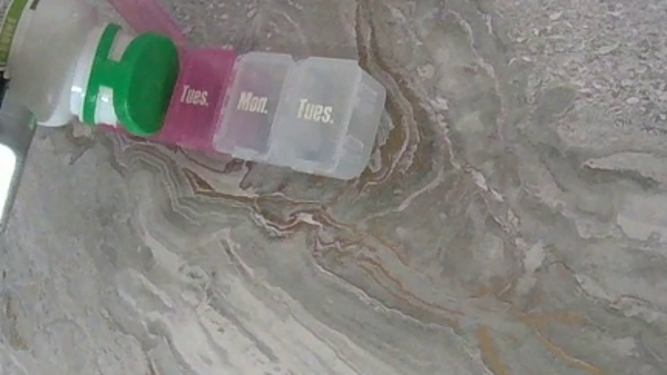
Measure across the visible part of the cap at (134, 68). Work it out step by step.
Physical size ≈ 3.5 cm
Endpoints: (121, 126), (143, 34)
Size in the image = sqrt((143 - 121)^2 + (126 - 34)^2) = 95 px
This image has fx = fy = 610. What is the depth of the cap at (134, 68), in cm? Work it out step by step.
Depth = focal length * physical size / size in the image = 610 * 3.5 / 95 = 22.5 cm
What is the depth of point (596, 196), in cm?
18.2
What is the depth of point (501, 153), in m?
0.199
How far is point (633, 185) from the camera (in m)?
0.178
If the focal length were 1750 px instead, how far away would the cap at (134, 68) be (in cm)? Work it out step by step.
Depth = focal length * physical size / size in the image = 1750 * 3.5 / 95 = 64.5 cm
